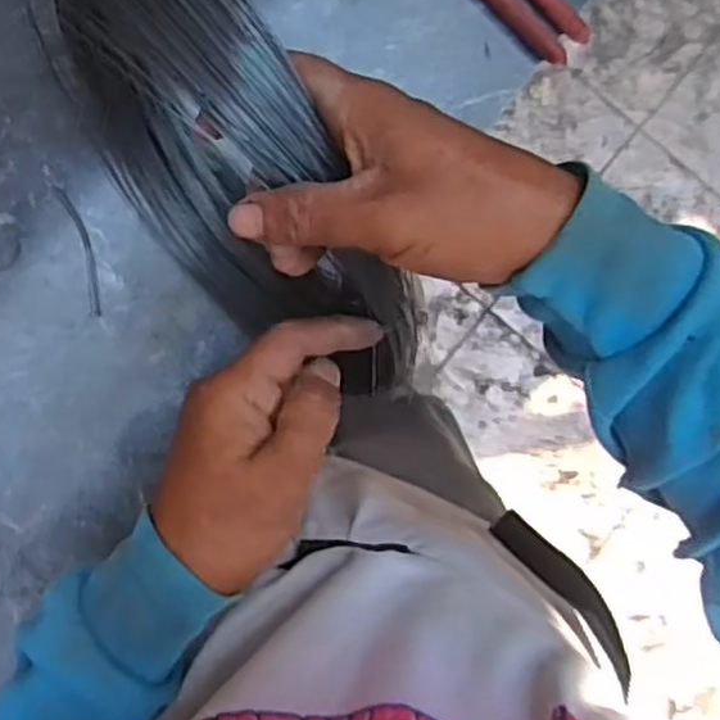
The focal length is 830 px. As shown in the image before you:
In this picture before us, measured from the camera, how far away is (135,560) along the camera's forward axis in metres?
0.337

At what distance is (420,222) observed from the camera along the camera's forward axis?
11.74 inches

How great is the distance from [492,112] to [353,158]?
341 millimetres

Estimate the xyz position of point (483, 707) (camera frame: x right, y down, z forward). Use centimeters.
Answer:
(4.1, 12.6, 33.5)

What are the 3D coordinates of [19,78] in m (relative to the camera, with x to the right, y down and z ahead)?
(-0.242, -0.201, 0.547)

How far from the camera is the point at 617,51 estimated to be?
1.424 metres

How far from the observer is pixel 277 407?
349 millimetres

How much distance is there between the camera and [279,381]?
0.351m

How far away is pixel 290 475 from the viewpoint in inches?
13.21

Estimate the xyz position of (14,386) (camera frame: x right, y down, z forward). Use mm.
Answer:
(-249, 20, 570)

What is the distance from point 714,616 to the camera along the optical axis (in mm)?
400

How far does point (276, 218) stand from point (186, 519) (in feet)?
0.405

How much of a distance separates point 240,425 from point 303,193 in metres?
0.095

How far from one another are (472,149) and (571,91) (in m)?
1.222

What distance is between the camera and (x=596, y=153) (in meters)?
1.507

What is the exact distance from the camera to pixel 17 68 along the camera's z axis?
21.50 inches
